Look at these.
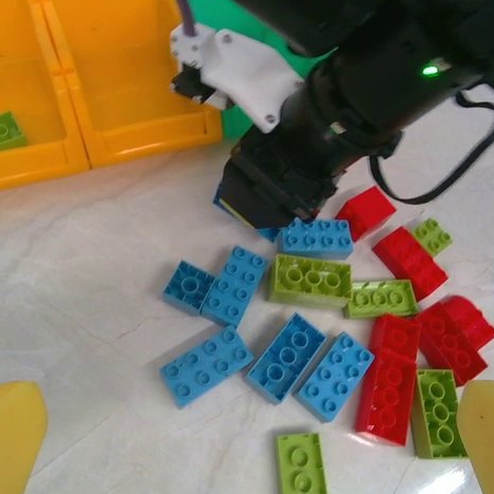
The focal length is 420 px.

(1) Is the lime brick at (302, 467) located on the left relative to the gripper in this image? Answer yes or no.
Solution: no
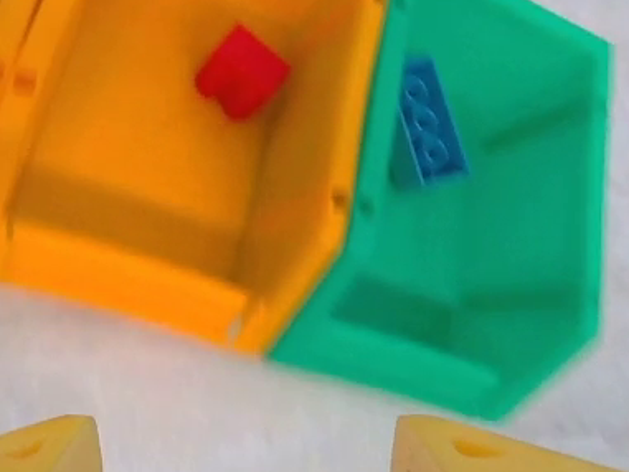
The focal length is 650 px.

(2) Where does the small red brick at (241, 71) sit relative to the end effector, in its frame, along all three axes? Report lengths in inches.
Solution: 0.0 to the left, then 0.0 up, then 8.3 forward
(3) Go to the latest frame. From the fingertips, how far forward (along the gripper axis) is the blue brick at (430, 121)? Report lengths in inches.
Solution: 9.5
